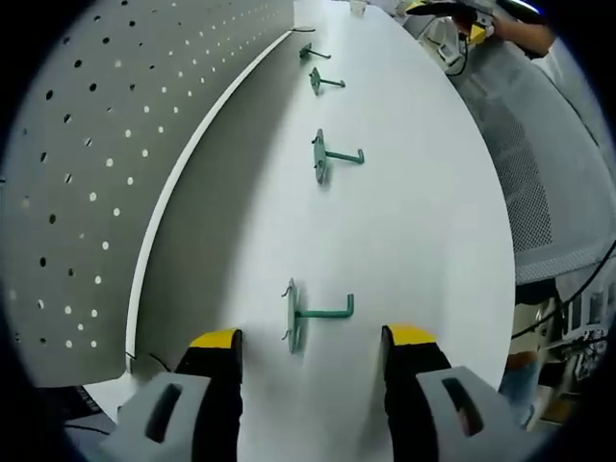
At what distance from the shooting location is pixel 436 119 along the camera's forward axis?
7.44 inches

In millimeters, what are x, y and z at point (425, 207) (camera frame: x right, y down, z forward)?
(96, -23, 149)

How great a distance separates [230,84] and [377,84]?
196 millimetres

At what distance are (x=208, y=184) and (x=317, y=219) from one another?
0.327 ft

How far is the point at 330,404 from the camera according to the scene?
0.10m

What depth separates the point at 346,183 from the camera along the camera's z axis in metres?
0.16

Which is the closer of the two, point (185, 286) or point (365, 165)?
point (185, 286)

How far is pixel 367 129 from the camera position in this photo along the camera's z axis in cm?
17.6

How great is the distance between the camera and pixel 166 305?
125 millimetres

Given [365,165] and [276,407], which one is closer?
[276,407]

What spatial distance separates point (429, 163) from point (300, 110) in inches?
5.57

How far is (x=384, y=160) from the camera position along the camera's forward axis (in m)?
0.16

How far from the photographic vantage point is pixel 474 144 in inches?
7.05

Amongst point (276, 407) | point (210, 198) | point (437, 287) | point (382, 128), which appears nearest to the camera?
point (276, 407)

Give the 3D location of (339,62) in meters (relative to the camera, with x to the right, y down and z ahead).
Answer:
(0.044, -0.271, 0.231)

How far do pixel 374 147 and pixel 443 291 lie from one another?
0.14m

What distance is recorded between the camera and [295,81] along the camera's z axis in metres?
0.21

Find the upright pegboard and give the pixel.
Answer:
[87,173]
